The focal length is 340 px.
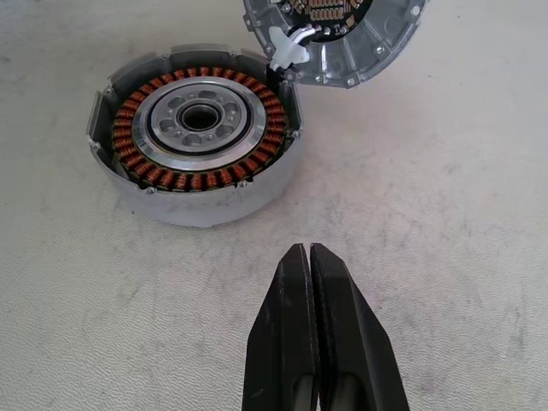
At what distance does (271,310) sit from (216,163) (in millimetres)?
59

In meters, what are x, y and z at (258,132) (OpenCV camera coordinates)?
(-0.004, -0.026, 0.120)

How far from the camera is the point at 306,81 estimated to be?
122 mm

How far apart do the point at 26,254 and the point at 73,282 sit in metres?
0.021

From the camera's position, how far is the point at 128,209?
0.414 ft

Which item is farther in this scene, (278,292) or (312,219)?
(312,219)

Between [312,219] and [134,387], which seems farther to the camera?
[312,219]

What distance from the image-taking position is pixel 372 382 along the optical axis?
0.056 metres

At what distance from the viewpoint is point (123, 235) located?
120mm

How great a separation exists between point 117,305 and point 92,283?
0.040 feet

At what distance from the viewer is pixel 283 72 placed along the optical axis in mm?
127

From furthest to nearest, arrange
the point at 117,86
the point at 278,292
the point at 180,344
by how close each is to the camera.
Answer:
the point at 117,86, the point at 180,344, the point at 278,292

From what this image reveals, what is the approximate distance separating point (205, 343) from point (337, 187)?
0.247 ft

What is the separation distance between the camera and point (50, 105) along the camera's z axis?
0.149 metres

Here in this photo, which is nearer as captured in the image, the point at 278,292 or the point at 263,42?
the point at 278,292

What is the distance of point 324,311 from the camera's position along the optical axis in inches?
2.74

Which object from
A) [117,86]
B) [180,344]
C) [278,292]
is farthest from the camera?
[117,86]

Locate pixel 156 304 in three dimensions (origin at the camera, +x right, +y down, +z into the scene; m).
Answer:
(-0.036, 0.032, 0.107)

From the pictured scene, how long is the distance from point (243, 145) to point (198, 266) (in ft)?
0.146

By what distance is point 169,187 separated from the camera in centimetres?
11.1

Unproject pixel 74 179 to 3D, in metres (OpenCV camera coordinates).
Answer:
(-0.076, -0.010, 0.130)

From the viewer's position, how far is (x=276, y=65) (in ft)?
0.420

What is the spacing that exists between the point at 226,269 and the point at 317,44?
82 millimetres
